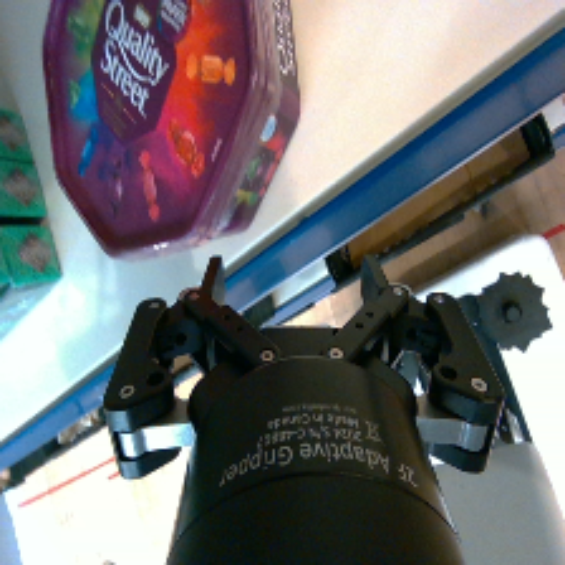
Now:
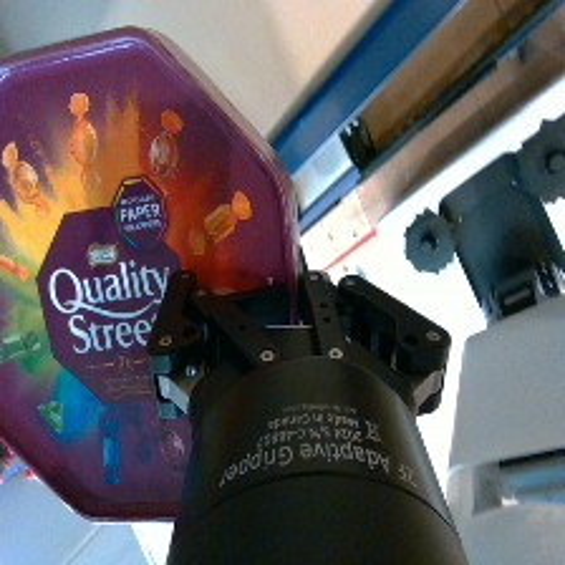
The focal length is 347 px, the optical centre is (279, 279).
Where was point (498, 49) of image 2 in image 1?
[466, 206]
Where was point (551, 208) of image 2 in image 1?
[506, 354]
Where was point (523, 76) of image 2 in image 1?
[485, 230]
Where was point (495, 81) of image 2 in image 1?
[461, 228]
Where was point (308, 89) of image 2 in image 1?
[304, 212]
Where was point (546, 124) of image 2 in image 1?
[503, 277]
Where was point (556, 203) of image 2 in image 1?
[510, 350]
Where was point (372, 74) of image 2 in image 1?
[363, 213]
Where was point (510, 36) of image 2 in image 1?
[478, 199]
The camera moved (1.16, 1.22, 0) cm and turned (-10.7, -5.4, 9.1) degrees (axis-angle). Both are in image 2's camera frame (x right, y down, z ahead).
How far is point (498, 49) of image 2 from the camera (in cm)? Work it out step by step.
Match in image 1: (466, 206)
Lens distortion: too large to triangulate
Depth by eye ~ 45.3 cm
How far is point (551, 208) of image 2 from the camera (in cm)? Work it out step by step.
Match in image 1: (506, 354)
Lens distortion: too large to triangulate
Depth by eye ~ 72.3 cm
